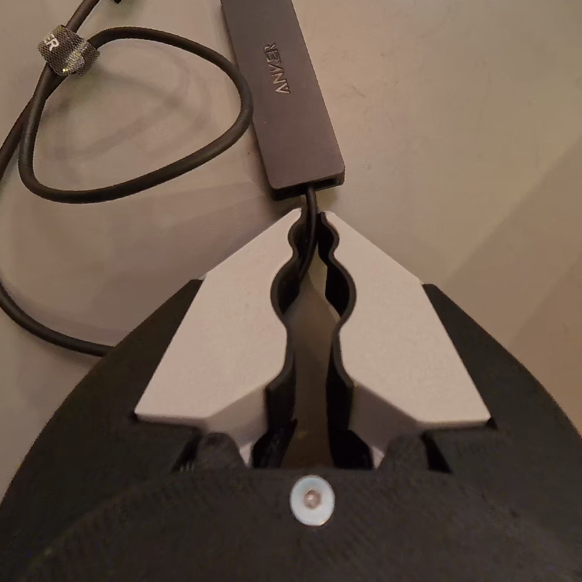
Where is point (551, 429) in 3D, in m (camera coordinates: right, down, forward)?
(0.045, 0.023, 0.063)

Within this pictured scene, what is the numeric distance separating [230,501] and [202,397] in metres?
0.021

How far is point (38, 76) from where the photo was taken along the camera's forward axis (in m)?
0.152

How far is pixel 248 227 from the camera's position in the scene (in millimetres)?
150

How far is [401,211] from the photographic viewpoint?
15.5 cm

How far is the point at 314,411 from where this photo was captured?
0.142 m

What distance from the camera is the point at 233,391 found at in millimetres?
71

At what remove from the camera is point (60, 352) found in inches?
5.48

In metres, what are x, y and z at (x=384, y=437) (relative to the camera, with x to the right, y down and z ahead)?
(0.018, 0.027, 0.071)

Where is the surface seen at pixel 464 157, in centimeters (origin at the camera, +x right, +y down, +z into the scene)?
(8.2, -6.3, 16.0)

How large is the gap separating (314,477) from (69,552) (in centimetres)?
3.1

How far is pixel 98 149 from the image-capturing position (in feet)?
0.491

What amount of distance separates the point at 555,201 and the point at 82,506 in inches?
7.78

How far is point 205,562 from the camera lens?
49 millimetres

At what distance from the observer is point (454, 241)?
0.506 ft
